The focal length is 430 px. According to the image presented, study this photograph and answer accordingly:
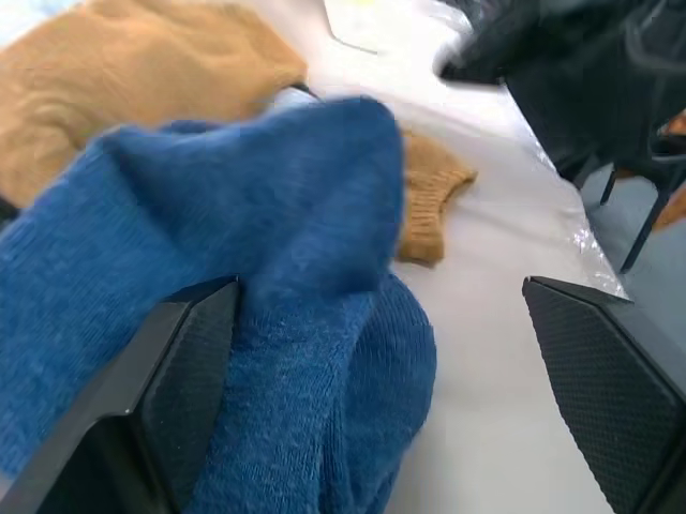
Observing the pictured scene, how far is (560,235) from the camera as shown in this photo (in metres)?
0.21

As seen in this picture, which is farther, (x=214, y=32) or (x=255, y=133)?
(x=214, y=32)

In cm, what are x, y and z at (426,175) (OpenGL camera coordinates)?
(3.8, 3.9, -19.6)

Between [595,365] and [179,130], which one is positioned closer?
[595,365]

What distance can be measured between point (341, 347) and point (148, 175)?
0.189 ft

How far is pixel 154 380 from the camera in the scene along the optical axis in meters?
0.06

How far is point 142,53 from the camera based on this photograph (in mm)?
152

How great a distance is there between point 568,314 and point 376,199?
4.6 centimetres

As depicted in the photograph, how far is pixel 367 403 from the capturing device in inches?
3.92

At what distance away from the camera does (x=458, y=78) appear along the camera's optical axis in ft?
0.72

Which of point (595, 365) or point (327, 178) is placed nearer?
point (595, 365)

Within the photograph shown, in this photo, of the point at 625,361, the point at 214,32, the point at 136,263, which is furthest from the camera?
the point at 214,32

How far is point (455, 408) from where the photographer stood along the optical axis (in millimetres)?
119

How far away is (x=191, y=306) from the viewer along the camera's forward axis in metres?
0.08

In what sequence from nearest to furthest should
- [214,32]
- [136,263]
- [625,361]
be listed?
[625,361]
[136,263]
[214,32]

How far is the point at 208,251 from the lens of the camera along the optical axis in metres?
0.10

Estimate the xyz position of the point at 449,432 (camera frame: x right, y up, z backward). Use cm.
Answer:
(2.9, -4.7, -11.3)

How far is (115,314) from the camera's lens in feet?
0.27

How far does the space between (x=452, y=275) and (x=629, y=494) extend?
0.342 feet

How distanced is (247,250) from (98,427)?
2.18 inches

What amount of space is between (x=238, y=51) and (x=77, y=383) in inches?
7.08

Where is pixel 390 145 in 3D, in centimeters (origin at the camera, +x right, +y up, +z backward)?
(1.1, 2.6, -9.7)

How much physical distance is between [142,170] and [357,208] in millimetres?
49
